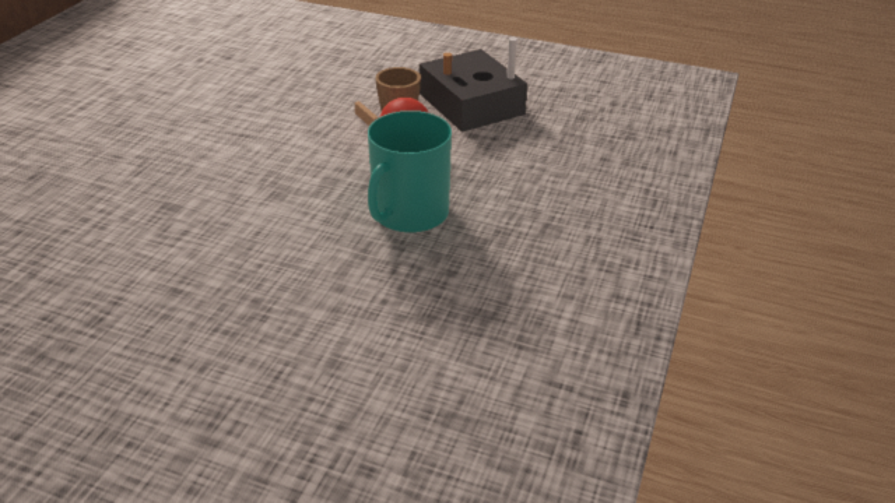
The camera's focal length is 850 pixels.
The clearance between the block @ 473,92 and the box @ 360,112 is 9.2 cm.
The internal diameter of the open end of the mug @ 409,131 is 8.7 cm.
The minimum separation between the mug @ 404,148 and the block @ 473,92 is 14.2 cm.
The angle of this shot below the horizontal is 38 deg.
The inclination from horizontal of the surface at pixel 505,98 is 90 deg.
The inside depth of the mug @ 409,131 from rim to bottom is 10.0 cm.
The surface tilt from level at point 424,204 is 89 deg.
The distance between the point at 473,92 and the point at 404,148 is 17.5 cm.
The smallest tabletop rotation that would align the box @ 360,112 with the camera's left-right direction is 57 deg.
